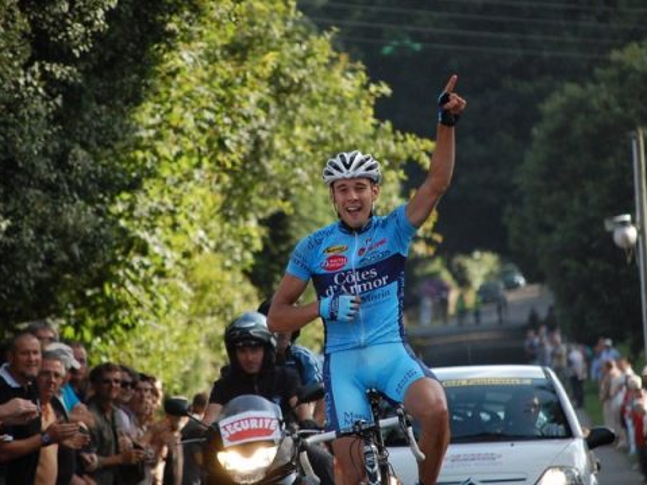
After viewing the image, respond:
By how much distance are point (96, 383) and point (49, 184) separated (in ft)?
26.9

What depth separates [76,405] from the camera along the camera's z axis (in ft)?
51.8

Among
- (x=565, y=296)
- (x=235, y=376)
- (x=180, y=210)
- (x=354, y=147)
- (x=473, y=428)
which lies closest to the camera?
(x=235, y=376)

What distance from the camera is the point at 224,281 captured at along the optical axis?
40025 mm

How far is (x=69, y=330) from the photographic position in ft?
93.4

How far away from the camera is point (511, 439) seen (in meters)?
15.6

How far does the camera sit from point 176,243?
30681mm

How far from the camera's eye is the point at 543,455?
1497 cm

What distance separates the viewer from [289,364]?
13.2m

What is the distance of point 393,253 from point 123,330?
19557 mm

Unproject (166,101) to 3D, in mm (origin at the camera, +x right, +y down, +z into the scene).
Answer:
(-2472, -2217, 31477)

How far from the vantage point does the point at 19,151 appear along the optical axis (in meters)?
22.0

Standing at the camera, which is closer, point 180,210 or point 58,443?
point 58,443

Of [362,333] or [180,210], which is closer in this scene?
[362,333]

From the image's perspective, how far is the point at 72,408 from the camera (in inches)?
643

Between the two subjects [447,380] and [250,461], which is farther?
[447,380]

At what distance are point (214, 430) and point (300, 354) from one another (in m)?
3.60

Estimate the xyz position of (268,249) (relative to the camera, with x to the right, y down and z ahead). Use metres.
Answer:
(-1.48, 0.18, 53.46)

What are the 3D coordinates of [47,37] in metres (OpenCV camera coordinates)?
(-3.28, -2.44, 23.71)

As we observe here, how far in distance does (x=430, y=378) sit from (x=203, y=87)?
2340 centimetres

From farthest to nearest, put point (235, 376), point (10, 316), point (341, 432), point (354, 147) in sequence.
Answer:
point (354, 147) → point (10, 316) → point (235, 376) → point (341, 432)

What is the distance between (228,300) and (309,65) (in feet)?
18.9

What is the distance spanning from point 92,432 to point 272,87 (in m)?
27.4
